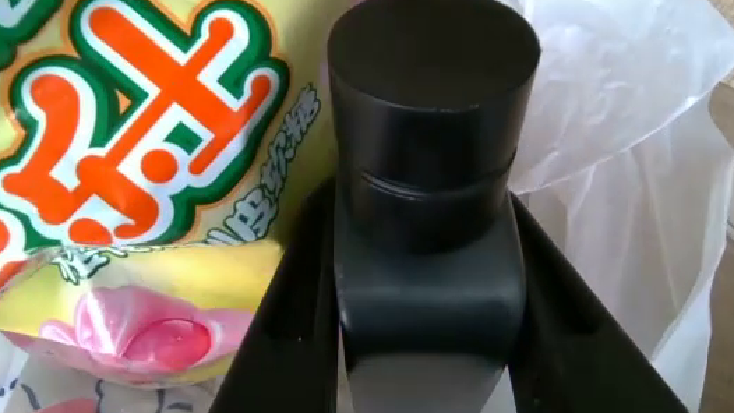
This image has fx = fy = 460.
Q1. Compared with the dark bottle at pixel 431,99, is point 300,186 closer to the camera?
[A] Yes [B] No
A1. B

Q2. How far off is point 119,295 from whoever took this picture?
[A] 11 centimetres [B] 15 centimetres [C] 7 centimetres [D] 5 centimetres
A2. A

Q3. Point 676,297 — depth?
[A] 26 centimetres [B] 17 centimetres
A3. B

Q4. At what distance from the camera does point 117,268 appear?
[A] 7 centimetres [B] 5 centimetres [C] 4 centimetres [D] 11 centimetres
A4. D

